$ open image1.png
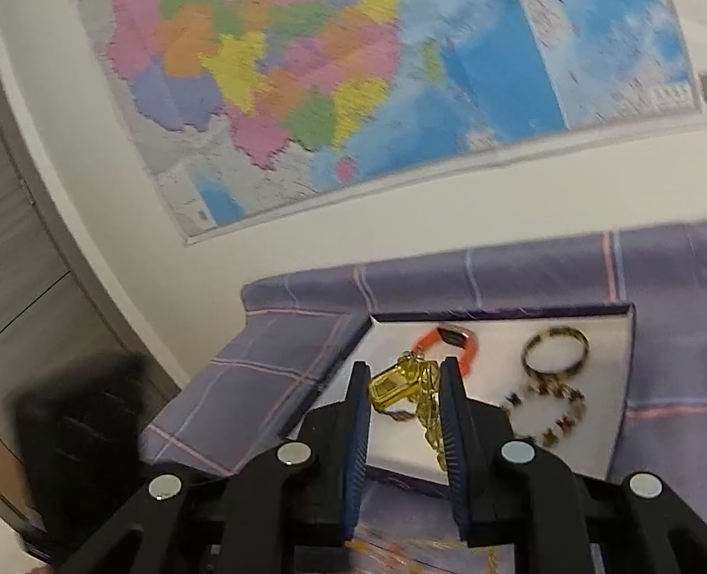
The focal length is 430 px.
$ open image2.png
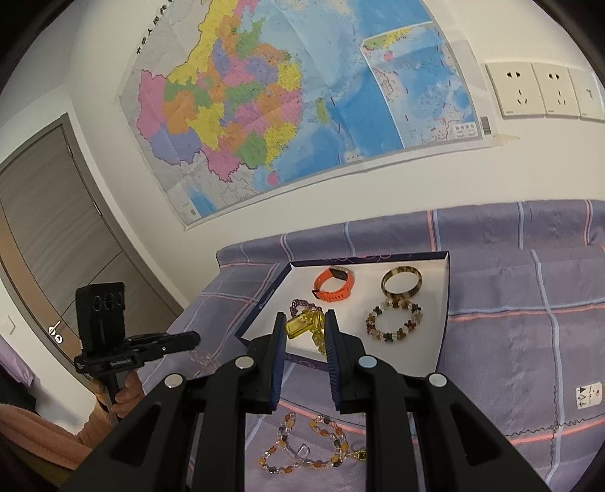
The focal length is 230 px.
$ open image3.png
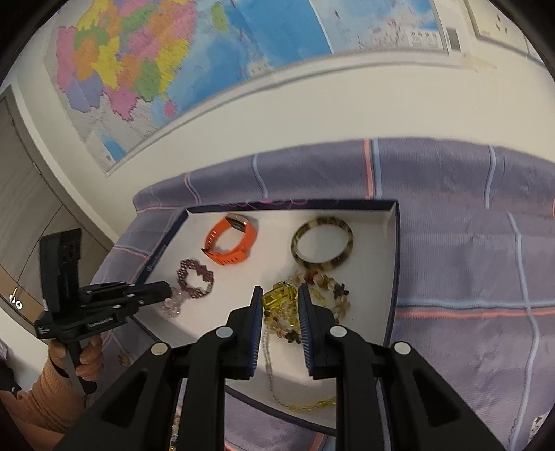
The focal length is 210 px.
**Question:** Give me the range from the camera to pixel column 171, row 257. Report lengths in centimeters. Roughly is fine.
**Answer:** 28 cm

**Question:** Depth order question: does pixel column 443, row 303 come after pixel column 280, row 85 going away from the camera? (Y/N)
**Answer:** N

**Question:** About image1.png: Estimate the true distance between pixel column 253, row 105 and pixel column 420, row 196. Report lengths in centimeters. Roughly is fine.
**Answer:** 27 cm

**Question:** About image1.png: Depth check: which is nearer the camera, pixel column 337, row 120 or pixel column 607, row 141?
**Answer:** Pixel column 607, row 141

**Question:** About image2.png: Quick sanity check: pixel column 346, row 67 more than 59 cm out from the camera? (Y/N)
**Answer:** N

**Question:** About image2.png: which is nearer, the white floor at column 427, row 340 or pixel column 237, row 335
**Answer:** The white floor at column 427, row 340

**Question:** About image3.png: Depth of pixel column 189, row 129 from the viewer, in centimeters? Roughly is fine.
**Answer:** 31 cm

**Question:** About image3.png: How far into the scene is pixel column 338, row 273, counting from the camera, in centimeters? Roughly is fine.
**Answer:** 18 cm

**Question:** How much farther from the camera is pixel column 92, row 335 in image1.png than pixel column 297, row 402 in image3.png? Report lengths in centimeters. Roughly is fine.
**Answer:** 120 cm

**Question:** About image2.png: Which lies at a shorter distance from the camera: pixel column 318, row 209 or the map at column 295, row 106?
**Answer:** The map at column 295, row 106

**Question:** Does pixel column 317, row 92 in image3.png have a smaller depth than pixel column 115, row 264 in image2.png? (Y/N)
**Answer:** Y

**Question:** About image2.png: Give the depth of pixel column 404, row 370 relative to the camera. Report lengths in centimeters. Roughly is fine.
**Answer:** 21 cm

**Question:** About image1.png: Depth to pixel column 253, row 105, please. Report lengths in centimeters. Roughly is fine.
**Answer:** 53 cm

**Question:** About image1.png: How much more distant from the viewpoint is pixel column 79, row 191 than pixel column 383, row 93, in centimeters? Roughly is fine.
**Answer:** 73 cm

